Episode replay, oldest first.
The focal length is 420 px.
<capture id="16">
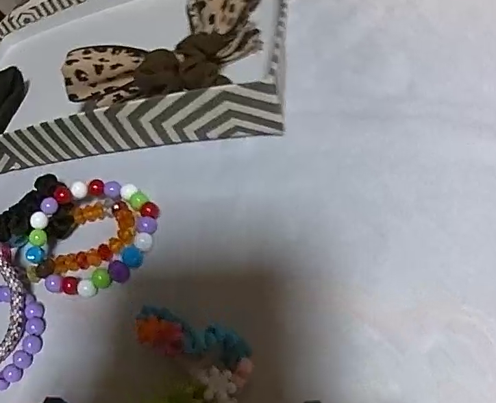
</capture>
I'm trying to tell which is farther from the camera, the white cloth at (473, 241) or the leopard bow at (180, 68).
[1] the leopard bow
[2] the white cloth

[1] the leopard bow

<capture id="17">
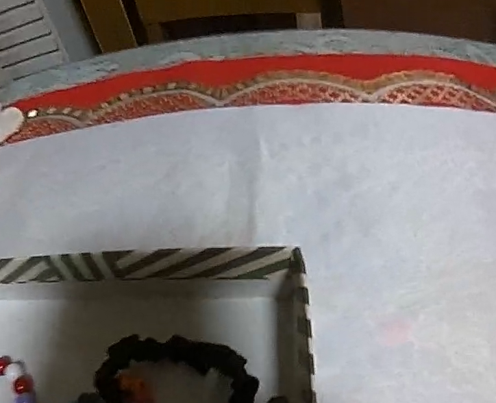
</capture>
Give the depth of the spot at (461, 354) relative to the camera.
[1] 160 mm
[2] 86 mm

[1] 160 mm

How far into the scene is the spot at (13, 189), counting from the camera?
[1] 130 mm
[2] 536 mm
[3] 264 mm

[3] 264 mm

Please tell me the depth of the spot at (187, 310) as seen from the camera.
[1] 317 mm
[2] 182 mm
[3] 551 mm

[2] 182 mm

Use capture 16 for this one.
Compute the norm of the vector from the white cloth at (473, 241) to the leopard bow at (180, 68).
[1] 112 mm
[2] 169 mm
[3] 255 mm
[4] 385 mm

[2] 169 mm

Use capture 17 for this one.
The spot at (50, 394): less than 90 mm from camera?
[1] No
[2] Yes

[1] No

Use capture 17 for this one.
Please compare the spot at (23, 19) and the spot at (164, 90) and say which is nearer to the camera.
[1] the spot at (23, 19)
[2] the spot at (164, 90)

[2] the spot at (164, 90)

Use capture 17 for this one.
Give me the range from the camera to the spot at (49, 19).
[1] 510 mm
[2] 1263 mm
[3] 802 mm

[3] 802 mm

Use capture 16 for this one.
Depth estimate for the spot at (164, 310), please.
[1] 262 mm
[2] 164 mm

[2] 164 mm

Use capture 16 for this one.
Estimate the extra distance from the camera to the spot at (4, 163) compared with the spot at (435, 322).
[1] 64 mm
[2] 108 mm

[2] 108 mm

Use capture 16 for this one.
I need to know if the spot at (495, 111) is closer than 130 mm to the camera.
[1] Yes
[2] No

[2] No

